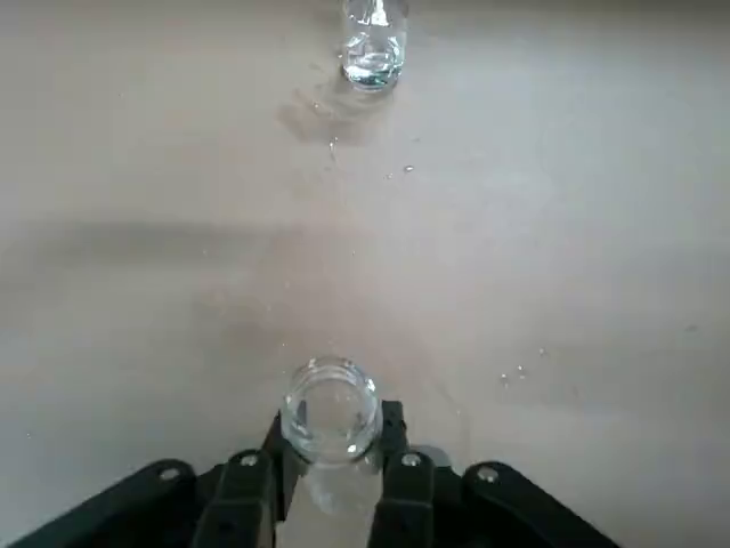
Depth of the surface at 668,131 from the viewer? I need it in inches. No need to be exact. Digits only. 16
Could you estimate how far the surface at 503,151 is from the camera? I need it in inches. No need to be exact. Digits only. 15
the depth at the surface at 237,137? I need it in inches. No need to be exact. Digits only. 15
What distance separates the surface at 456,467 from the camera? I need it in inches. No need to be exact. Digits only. 11
